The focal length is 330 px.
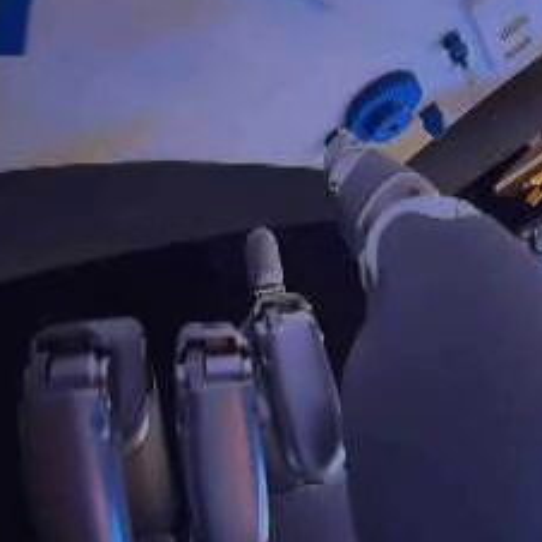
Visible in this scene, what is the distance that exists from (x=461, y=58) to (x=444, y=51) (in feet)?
0.064

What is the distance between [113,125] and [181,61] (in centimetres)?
4.3

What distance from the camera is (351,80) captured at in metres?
0.192

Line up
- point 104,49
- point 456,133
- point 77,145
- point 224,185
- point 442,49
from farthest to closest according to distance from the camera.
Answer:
point 456,133
point 224,185
point 442,49
point 77,145
point 104,49

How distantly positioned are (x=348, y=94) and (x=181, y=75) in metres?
0.116

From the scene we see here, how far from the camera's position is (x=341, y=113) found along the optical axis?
0.731 feet

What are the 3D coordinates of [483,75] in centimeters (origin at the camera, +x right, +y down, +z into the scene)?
(18.6, -15.0, 23.4)

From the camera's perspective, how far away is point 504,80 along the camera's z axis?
0.254 meters

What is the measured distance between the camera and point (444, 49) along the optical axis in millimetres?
187

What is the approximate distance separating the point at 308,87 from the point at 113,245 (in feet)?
0.593

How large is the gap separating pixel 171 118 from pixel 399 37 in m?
0.136

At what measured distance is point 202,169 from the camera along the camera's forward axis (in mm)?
223

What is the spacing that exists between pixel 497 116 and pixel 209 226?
374 millimetres

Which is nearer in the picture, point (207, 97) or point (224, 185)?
point (207, 97)

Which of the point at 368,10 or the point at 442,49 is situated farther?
the point at 442,49

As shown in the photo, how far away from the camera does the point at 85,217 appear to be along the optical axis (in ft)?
0.678

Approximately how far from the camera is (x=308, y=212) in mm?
397

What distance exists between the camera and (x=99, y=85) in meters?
0.126

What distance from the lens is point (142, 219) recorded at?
0.245 meters

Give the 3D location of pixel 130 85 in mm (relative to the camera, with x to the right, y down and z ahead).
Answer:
(-66, -66, 134)

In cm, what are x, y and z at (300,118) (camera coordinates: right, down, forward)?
(1.8, -8.3, 21.2)

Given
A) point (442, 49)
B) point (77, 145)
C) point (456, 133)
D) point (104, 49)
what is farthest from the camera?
point (456, 133)

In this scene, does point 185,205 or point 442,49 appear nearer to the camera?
point 442,49
